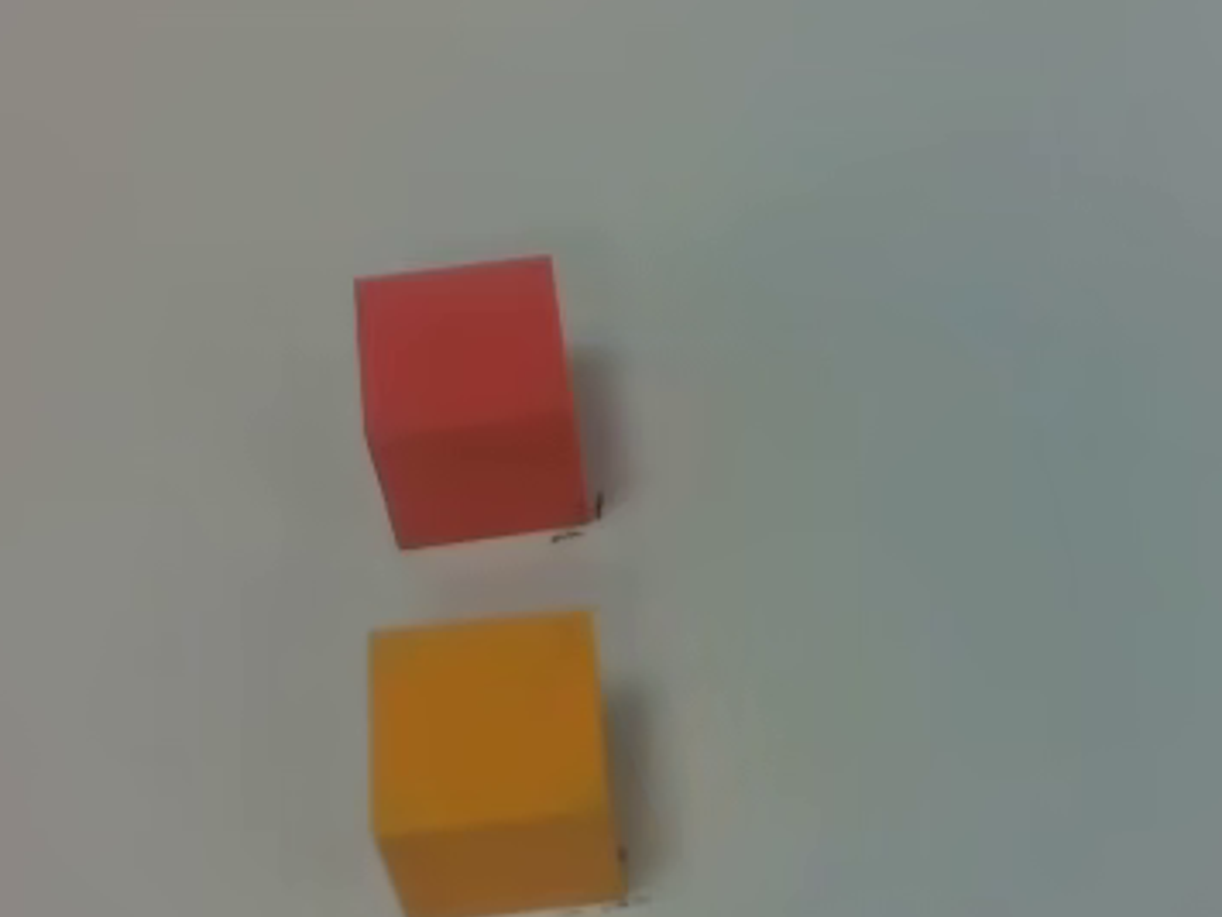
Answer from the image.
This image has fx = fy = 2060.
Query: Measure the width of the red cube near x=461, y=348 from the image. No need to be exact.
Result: 4 cm
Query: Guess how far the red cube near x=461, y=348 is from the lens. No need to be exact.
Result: 40 cm
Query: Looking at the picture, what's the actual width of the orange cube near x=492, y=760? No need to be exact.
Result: 4 cm
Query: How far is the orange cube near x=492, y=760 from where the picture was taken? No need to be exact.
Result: 35 cm
